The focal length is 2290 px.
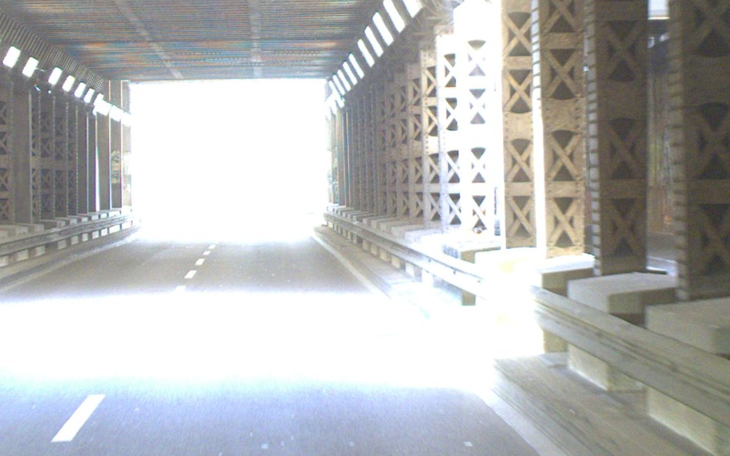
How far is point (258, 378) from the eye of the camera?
18.7 metres

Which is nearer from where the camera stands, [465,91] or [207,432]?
[207,432]

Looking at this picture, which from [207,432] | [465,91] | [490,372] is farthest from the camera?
[465,91]

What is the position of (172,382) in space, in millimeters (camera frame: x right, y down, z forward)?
(-1520, 1217, 18133)

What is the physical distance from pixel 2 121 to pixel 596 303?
27.1 m

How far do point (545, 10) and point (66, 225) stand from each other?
2892 centimetres

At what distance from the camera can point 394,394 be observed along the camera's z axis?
1735 centimetres

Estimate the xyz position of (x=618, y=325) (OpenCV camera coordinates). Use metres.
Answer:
(1.59, 0.61, 14.43)

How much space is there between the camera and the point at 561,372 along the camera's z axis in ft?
54.6

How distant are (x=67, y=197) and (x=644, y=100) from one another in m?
38.2

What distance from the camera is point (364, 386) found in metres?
17.9

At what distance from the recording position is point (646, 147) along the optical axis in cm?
1701

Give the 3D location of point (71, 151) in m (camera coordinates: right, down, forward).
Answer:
(-6.94, -1.80, 54.11)

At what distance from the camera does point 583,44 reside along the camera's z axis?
20.5 metres

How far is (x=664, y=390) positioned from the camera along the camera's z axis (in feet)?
41.6

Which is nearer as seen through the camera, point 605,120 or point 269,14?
point 605,120

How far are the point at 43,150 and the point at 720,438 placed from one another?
3839cm

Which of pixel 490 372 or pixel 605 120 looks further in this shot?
pixel 605 120

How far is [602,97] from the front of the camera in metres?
20.5

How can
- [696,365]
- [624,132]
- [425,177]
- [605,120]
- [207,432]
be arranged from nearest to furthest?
[696,365] → [207,432] → [624,132] → [605,120] → [425,177]

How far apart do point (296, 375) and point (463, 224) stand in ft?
42.9

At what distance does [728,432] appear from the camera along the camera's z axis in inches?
446

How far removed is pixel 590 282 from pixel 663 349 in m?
5.36
